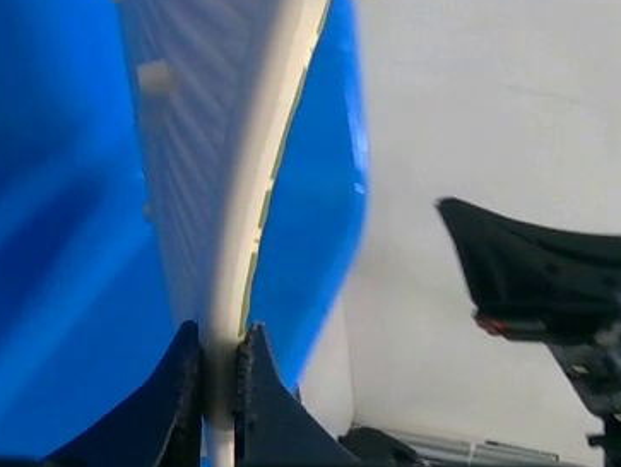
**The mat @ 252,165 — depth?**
Maybe 0.103m.

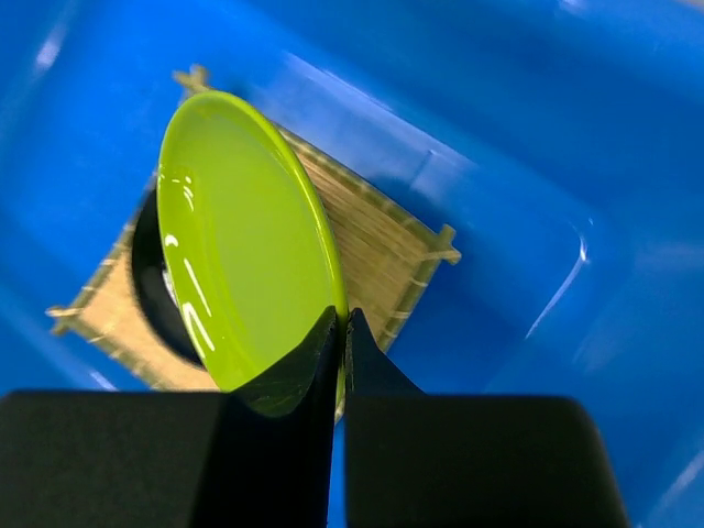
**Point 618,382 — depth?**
Maybe 0.240m.

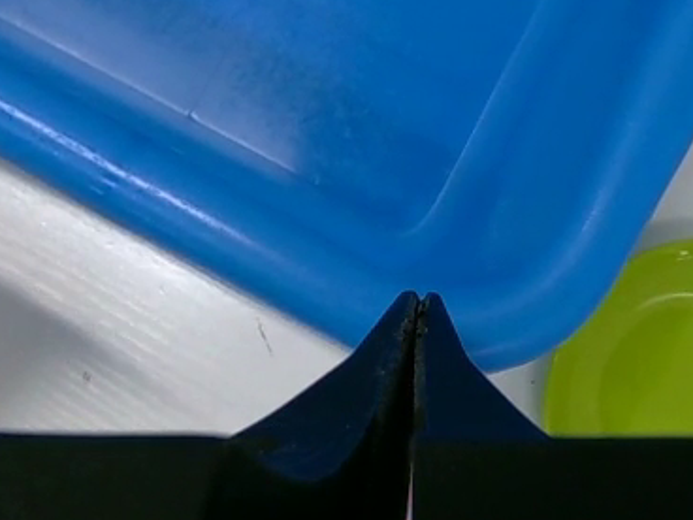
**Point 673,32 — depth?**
Maybe 0.187m.

